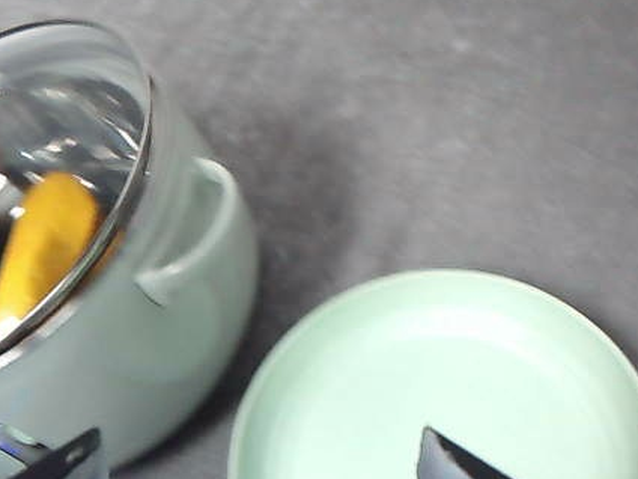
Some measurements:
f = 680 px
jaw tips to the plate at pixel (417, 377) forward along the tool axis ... 211 millimeters.
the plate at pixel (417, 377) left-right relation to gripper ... Right.
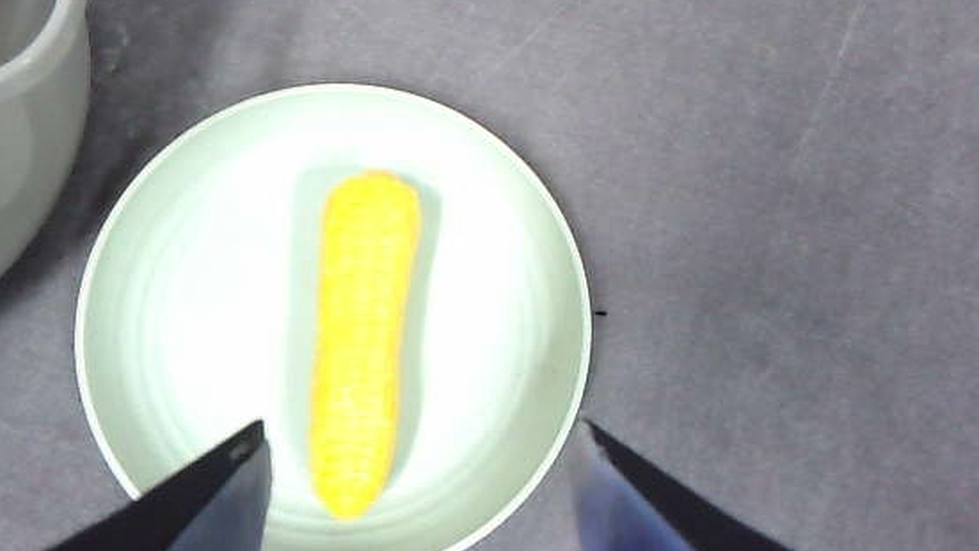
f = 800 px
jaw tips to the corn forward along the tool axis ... 153 millimeters.
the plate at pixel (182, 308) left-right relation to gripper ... Left.
